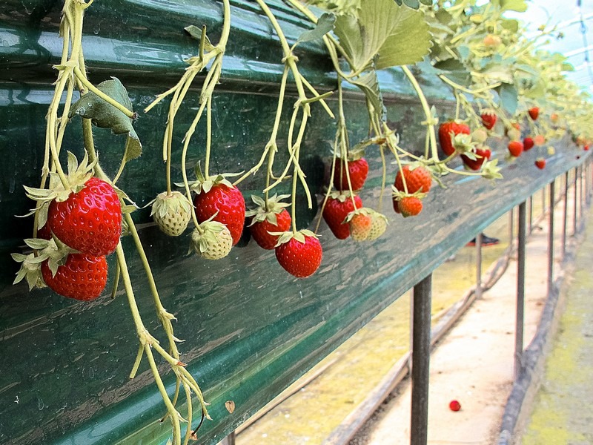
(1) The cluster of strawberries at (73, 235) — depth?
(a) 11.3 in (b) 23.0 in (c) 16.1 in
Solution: c
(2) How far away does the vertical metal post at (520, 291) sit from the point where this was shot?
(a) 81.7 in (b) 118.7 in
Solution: b
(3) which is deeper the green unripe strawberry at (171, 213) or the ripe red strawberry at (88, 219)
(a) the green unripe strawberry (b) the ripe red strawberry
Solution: a
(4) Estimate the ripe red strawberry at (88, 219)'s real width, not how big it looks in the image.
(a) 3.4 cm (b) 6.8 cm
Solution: a
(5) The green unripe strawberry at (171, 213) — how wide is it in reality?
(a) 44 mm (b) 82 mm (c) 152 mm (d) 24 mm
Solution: d
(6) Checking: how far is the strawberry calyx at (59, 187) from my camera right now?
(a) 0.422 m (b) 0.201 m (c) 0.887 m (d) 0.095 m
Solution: a
